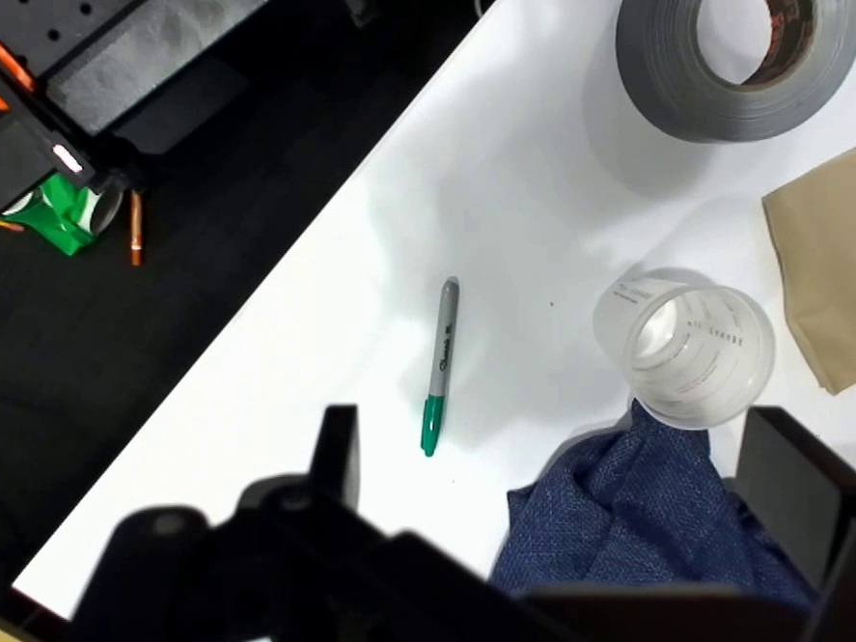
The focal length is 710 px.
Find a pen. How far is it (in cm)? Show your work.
Position in the image: (439, 368)
Opposite edges: (427, 455), (454, 277)
Span in the image = √((454 - 427)² + (455 - 277)²) = 180 px
Actual span ≈ 13.8 cm
Depth = focal length × actual span / span in the image = 710 × 13.8 / 180 = 54.4 cm
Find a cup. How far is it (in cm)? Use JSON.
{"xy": [682, 348], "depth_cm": 51.9}
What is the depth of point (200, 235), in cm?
120.8
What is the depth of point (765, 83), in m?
0.457
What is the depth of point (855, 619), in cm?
8.1
